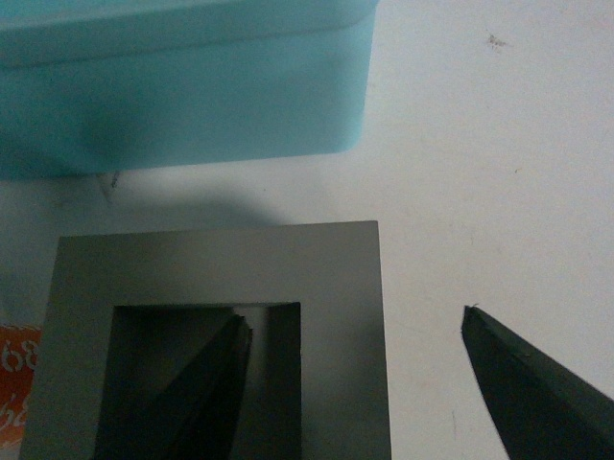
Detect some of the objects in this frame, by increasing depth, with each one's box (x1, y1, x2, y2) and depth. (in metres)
- gray square frame: [20, 221, 391, 460]; 0.096 m
- light blue plastic container: [0, 0, 377, 178]; 0.132 m
- orange printed packet: [0, 323, 41, 448]; 0.137 m

